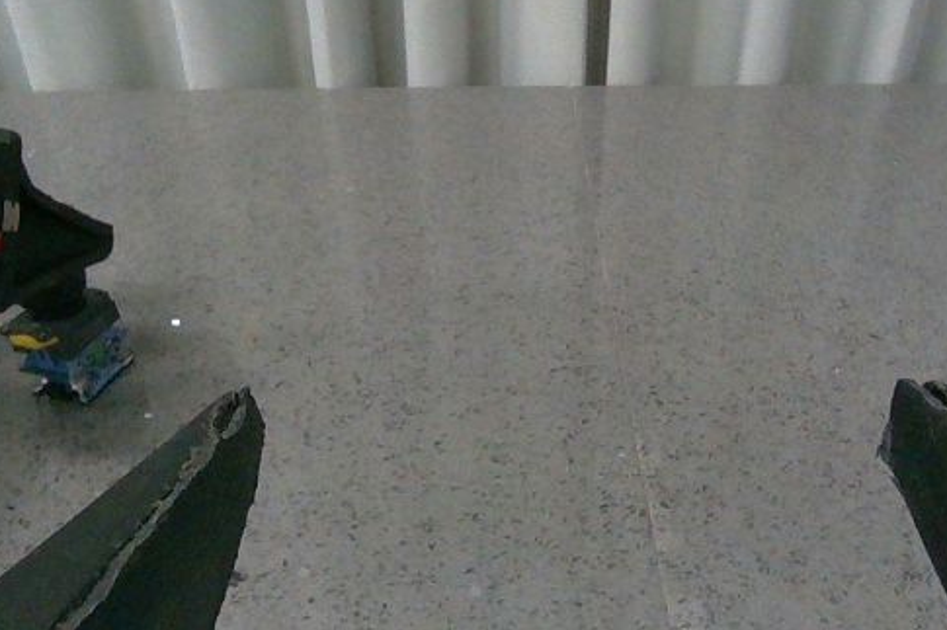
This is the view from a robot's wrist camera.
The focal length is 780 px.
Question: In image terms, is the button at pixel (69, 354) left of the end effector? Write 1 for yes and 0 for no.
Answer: 1

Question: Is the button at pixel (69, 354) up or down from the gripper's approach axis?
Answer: Shift down.

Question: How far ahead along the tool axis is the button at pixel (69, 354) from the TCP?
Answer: Looks like 17.5 cm.

